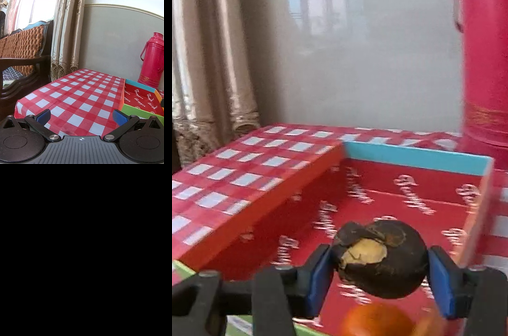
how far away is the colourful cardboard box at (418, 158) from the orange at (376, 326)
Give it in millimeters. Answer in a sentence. I'd say 207mm.
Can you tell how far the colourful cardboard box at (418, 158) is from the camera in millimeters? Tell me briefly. Close to 345mm.
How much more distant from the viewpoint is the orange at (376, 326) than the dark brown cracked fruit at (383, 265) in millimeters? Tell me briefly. About 54mm.
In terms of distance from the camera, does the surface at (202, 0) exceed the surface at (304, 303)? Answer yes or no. yes
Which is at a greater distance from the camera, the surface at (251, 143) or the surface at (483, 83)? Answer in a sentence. That's the surface at (251, 143).
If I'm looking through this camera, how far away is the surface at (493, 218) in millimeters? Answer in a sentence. The depth is 311mm.
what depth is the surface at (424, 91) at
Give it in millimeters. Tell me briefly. Roughly 569mm from the viewpoint.
